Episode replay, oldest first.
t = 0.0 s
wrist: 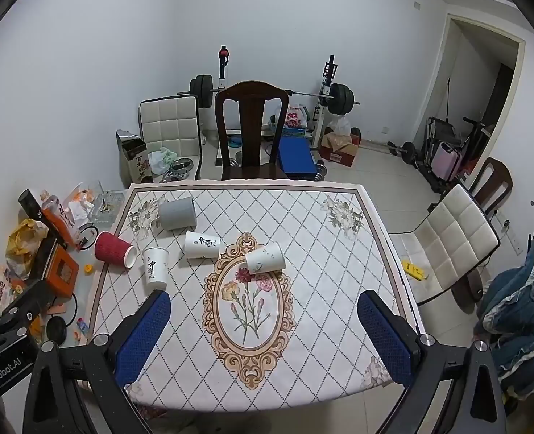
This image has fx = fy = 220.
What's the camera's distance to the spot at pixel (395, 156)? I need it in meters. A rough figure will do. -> From the lens, the spot at pixel (395, 156) is about 2.7 meters away.
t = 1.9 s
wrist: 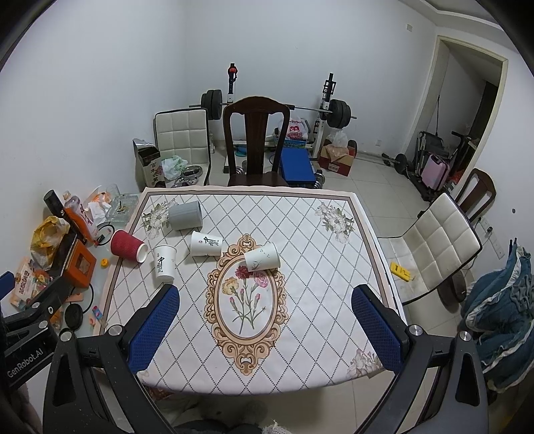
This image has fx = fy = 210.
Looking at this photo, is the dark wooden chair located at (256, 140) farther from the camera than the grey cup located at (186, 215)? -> Yes
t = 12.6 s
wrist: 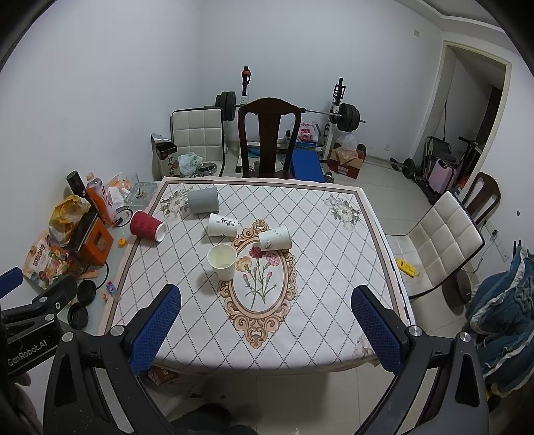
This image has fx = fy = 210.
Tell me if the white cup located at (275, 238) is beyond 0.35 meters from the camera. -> Yes
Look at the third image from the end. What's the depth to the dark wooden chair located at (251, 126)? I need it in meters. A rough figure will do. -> The camera is separated from the dark wooden chair located at (251, 126) by 1.3 meters.
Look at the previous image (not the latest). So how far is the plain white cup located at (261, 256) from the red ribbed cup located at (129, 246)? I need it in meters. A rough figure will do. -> In the real scene, the plain white cup located at (261, 256) and the red ribbed cup located at (129, 246) are separated by 0.4 meters, point to point.
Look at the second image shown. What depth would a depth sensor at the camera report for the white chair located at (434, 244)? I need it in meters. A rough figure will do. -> Measured from the camera, the white chair located at (434, 244) is 0.9 meters away.
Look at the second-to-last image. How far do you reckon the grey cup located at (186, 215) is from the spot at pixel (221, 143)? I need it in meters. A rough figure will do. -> A string stretched from the grey cup located at (186, 215) to the spot at pixel (221, 143) would measure 2.1 meters.
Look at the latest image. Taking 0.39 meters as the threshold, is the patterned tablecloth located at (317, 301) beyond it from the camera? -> Yes
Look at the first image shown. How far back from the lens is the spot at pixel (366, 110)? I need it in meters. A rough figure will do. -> From the look of it, the spot at pixel (366, 110) is 2.3 meters from the camera.
